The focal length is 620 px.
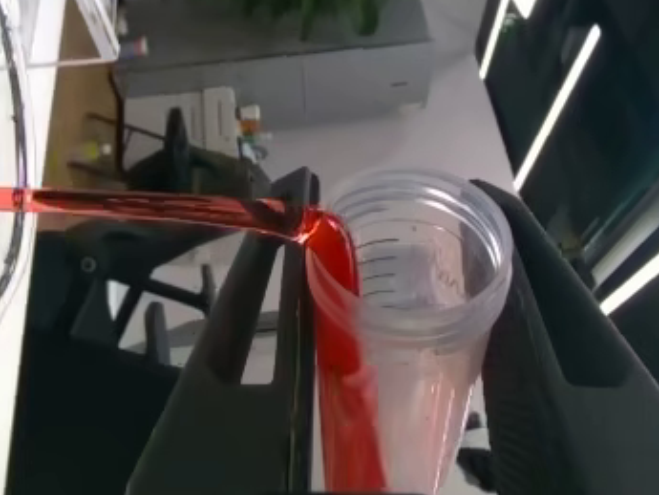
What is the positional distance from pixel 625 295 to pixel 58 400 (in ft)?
15.725

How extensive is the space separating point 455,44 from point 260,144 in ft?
4.855

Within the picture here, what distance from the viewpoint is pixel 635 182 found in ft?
13.499

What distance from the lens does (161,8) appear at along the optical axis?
10.653 feet

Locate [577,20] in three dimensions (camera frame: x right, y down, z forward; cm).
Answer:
(196.3, -179.6, 477.9)

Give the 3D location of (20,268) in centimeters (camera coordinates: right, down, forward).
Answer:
(-15.9, 1.1, 32.2)

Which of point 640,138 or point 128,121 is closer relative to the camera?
point 128,121

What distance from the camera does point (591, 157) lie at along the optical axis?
4.905 metres

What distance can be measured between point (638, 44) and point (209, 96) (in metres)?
2.970

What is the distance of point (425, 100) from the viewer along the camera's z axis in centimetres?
369.6

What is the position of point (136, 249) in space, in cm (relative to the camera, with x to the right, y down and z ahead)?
(-28.0, 0.2, 91.0)

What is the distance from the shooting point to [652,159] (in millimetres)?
3930

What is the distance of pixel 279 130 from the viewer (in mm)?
3753

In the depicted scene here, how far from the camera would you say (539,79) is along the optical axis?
5343mm

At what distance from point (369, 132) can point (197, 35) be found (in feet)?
3.794

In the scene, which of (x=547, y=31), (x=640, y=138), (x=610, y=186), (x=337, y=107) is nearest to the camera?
(x=337, y=107)

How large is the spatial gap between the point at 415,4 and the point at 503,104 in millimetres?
2291

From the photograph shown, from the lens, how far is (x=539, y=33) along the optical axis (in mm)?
5246

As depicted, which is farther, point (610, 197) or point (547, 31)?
point (547, 31)

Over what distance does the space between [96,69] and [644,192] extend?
133.96 inches

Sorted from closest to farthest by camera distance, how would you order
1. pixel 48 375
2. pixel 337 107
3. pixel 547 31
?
pixel 48 375
pixel 337 107
pixel 547 31

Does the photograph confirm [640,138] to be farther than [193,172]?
Yes

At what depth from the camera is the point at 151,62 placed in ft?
10.348
